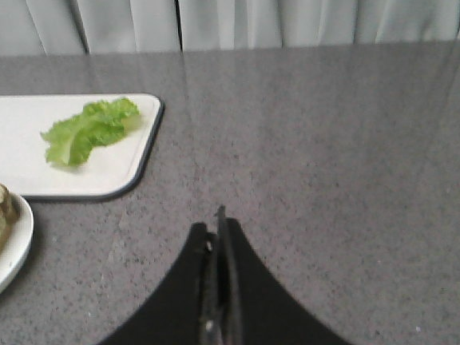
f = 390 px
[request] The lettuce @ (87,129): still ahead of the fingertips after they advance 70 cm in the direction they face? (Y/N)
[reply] N
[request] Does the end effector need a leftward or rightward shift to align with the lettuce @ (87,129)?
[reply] Left.
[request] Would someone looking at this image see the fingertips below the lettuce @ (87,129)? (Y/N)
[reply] Y.
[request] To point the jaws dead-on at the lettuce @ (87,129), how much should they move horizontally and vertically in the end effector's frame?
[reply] Left by 16.7 cm, then down by 9.6 cm.
